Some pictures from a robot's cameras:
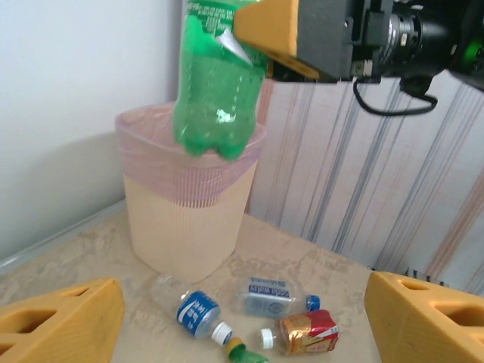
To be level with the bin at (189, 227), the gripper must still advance 358 millimetres.
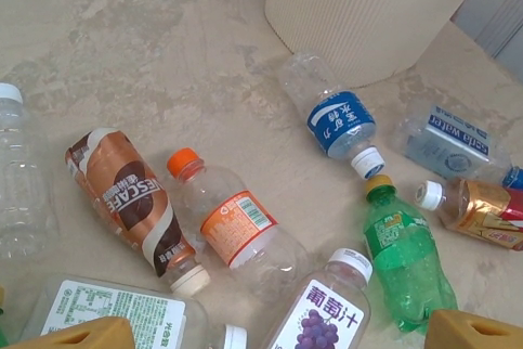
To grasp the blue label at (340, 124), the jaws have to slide right.
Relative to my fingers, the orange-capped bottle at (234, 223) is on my left.
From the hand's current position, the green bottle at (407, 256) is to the right.
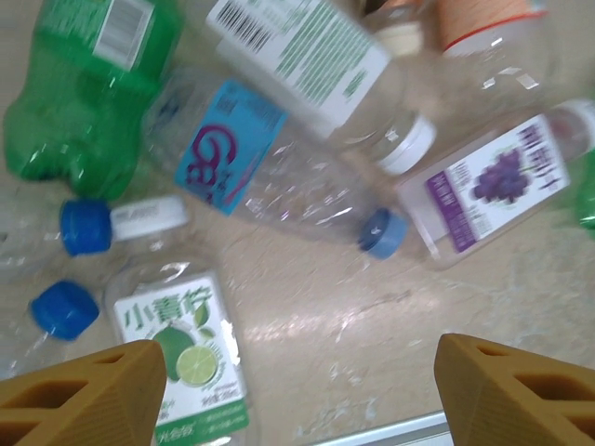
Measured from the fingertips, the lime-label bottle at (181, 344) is 127 millimetres away.
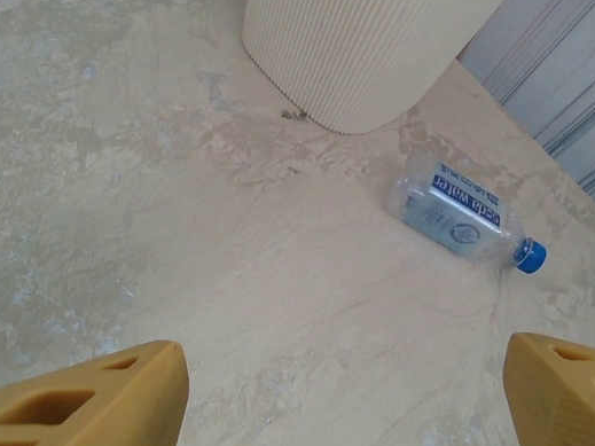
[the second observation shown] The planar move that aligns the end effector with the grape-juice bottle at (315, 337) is 32 millimetres to the right and 189 millimetres down.
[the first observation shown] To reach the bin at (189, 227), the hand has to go left.
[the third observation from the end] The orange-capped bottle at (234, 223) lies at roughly 352 millimetres from the camera.
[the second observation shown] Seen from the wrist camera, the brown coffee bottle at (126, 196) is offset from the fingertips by 122 millimetres to the left.
